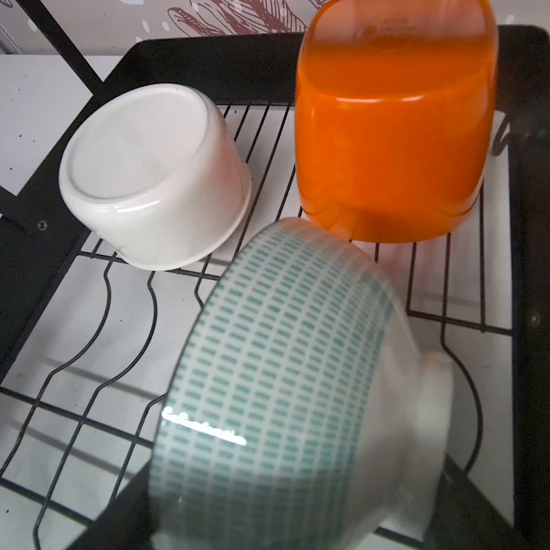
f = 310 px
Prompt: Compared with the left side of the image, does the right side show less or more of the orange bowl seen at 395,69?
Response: More

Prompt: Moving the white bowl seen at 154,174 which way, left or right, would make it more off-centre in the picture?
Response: Left

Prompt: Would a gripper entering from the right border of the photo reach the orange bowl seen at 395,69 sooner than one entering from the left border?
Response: Yes

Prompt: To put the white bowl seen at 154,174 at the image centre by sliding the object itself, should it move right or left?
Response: Right

